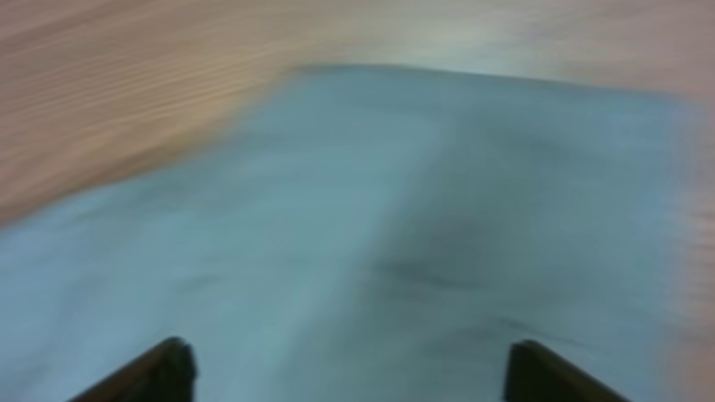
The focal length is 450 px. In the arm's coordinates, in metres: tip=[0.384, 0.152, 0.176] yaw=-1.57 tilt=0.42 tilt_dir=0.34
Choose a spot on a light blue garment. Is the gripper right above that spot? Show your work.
Light blue garment: pixel (423, 218)
Spot straight below the gripper: (394, 247)
Gap right in the picture ≈ 0.016 m
Gap up in the picture ≈ 0.018 m
Picture right, in the arm's axes = (cos(yaw), sin(yaw)) = (cos(-1.57), sin(-1.57)) = (0.001, -1.000)
Picture up, in the arm's axes = (-sin(yaw), cos(yaw)) = (1.000, 0.001)
Move = gap right × picture right + gap up × picture up = 0.016 × (0.001, -1.000) + 0.018 × (1.000, 0.001) = (0.018, -0.016) m
New position = tip + move = (0.384, 0.152) + (0.018, -0.016) = (0.402, 0.136) m
Distance to move = √(0.018² + (-0.016)²) = 0.024 m
Lined up (within 0.02 m)? 0.024 ≥ 0.02, so no
